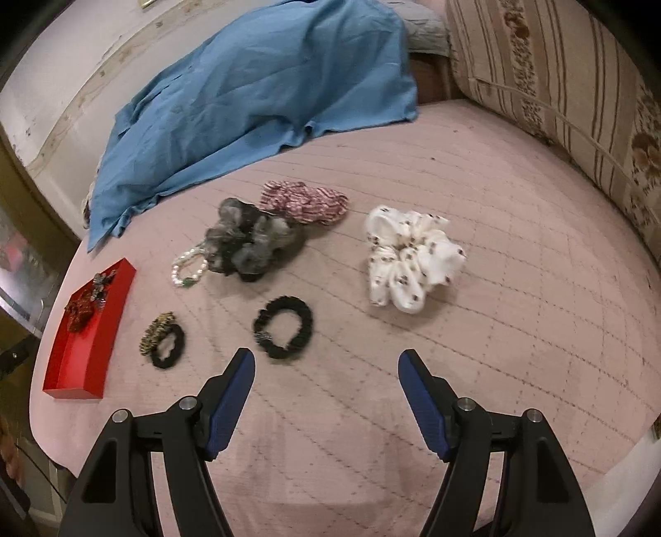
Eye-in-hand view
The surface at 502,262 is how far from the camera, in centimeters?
17.8 cm
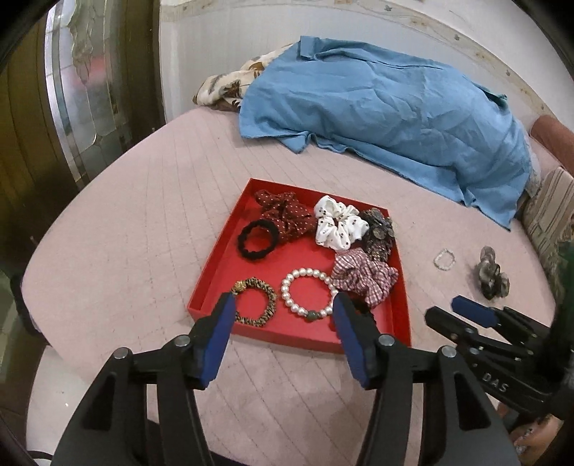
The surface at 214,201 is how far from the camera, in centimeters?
35.3 cm
